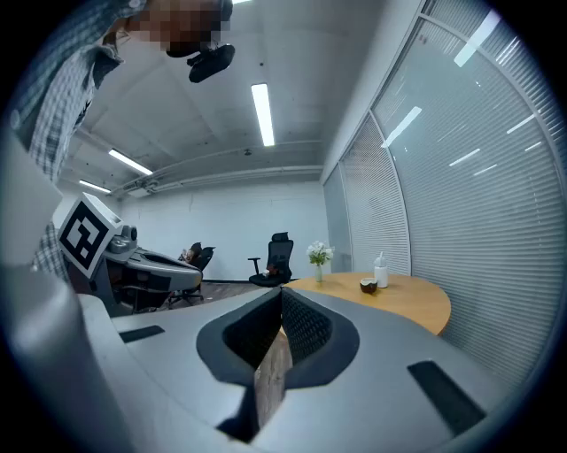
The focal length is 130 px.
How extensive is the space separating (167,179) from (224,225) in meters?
2.417

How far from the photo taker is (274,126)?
8.501 feet

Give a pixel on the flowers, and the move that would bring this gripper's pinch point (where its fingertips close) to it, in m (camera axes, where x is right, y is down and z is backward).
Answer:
[318,256], offset (0.252, 0.170, -0.815)

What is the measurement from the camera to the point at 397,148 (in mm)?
837

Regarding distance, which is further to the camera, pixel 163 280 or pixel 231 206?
pixel 231 206

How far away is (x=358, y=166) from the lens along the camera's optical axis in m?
1.516

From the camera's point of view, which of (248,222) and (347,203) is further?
(248,222)

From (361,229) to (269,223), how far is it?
215.3cm

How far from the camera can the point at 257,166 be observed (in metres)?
3.330

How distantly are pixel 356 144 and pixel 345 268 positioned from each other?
6.278 feet

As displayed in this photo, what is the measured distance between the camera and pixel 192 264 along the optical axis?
181.3 centimetres

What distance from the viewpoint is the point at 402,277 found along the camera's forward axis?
72.1cm

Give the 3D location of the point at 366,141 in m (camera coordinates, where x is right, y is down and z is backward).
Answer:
(0.943, -0.961, -1.247)

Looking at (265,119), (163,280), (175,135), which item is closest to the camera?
(163,280)

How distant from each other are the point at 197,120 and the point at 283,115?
6.052 ft

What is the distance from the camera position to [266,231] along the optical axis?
3.260 m

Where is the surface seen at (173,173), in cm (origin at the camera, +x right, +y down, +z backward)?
(-332.6, -153.5, -321.1)

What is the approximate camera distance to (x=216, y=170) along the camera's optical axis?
3.300 meters
